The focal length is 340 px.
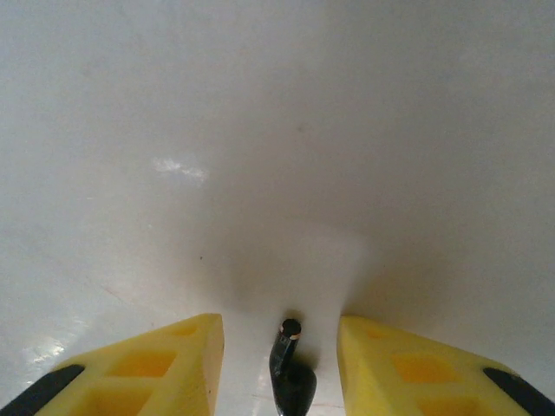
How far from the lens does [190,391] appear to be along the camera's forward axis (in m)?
0.06

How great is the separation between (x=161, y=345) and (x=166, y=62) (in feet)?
0.18

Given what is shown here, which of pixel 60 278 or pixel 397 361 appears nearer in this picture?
pixel 397 361

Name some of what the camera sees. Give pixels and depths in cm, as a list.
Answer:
- black earbud (292, 380): 9.8 cm

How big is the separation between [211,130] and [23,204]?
0.06m

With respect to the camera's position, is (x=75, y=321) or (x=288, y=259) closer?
(x=288, y=259)

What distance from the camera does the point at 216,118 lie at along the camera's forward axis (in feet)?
0.21

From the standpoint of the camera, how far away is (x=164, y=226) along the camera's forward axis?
3.32 inches

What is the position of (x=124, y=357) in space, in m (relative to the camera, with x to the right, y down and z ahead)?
(-0.030, 0.030, 0.068)

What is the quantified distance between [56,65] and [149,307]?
7.2cm

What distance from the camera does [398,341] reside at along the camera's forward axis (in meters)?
0.07

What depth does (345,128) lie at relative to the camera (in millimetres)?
61

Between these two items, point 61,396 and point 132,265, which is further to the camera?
point 132,265

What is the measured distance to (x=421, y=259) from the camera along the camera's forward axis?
0.238 feet

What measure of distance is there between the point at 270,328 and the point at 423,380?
1.75 inches

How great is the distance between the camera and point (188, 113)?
66 millimetres

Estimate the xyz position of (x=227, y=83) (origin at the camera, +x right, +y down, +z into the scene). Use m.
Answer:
(-0.008, -0.022, 0.061)

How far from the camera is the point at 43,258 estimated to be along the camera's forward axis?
104mm
